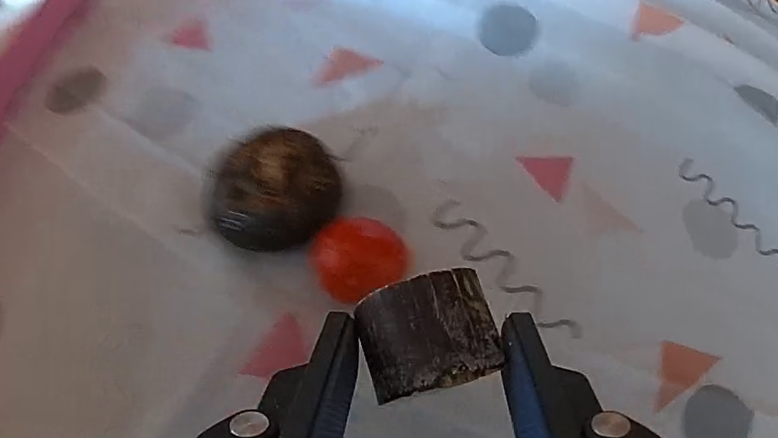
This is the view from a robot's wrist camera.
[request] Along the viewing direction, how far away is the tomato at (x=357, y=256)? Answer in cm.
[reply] about 15.6 cm
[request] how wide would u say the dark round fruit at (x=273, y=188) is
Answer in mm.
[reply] about 46 mm
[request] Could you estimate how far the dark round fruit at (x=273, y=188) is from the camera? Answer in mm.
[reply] about 163 mm
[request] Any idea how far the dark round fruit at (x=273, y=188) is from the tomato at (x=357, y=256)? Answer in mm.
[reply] about 36 mm
